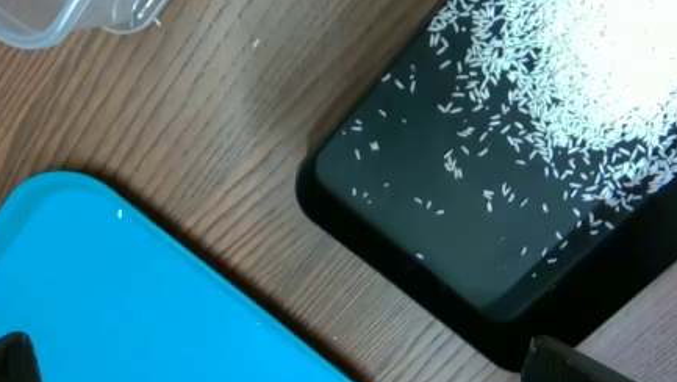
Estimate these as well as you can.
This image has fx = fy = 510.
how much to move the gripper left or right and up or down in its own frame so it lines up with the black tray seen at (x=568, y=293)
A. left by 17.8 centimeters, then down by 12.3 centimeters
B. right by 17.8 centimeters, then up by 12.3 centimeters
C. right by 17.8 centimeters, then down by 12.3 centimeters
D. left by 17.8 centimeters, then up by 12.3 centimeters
C
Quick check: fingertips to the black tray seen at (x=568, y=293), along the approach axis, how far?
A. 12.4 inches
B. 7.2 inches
B
